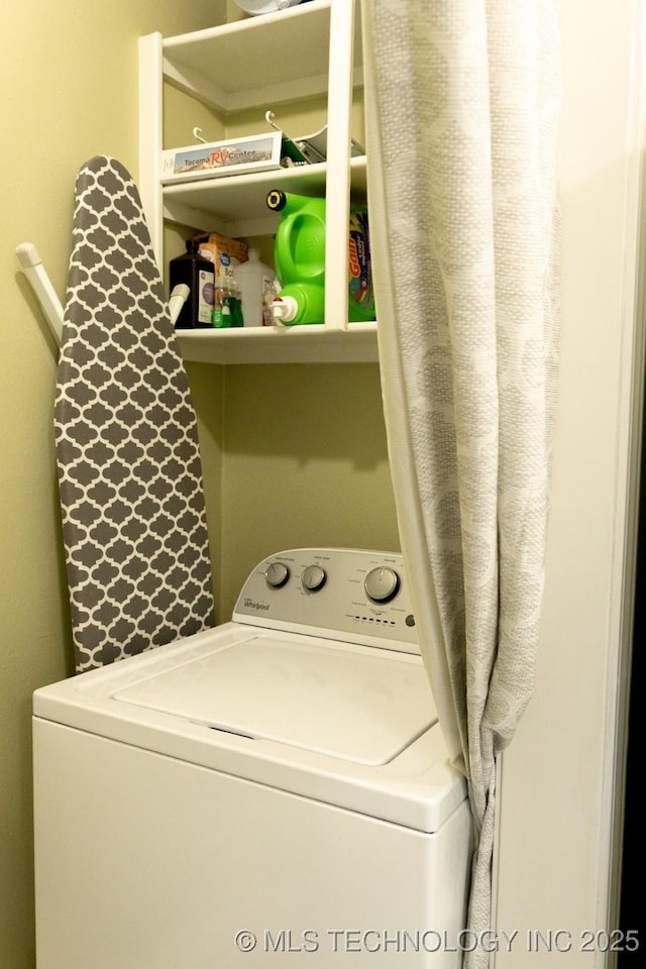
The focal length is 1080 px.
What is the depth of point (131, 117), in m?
2.278
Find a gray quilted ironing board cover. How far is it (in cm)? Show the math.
Position in the image: (127, 439)
Edge pixels: (103, 156), (139, 649)
Apparent span = sqrt((139 - 103)**2 + (649 - 156)**2) = 494 px
Actual span ~ 97.9 cm
Depth = focal length * actual span / apparent span = 1080 * 97.9 / 494 = 214.0 cm
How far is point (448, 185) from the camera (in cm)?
135.3
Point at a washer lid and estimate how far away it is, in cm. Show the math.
Position in the image: (299, 695)
Edge pixels: (120, 689), (435, 711)
Apparent span = sqrt((435 - 120)**2 + (711 - 689)**2) = 316 px
Actual span ~ 55.4 cm
Depth = focal length * actual span / apparent span = 1080 * 55.4 / 316 = 189.3 cm
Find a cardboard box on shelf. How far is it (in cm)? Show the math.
Position in the image: (223, 255)
Edge pixels: (213, 232), (232, 283)
Apparent span = sqrt((232 - 213)**2 + (283 - 232)**2) = 54 px
Actual span ~ 11.9 cm
Depth = focal length * actual span / apparent span = 1080 * 11.9 / 54 = 238.0 cm
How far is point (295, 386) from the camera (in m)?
2.522
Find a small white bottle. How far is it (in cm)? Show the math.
Position in the image: (253, 288)
Edge pixels: (252, 247), (253, 325)
Apparent span = sqrt((253 - 252)**2 + (325 - 247)**2) = 78 px
Actual span ~ 17.3 cm
Depth = focal length * actual span / apparent span = 1080 * 17.3 / 78 = 239.5 cm
